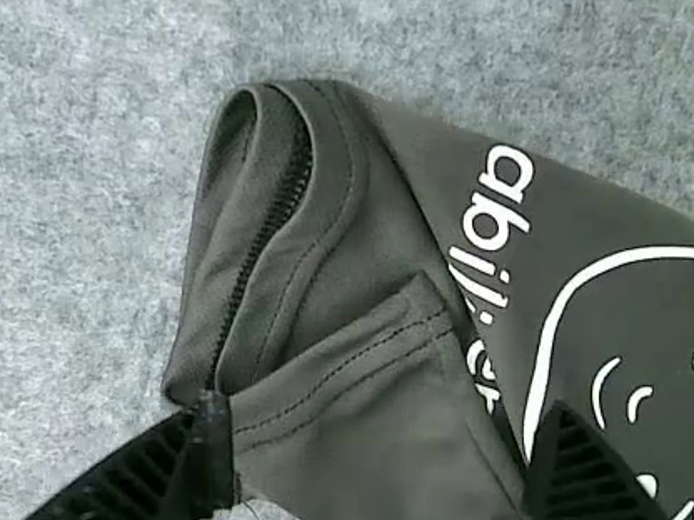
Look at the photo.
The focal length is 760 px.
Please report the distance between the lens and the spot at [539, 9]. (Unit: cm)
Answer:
21.7 centimetres.
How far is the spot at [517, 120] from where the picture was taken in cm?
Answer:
22.4 centimetres.
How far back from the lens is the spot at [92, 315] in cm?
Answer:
20.9 centimetres.
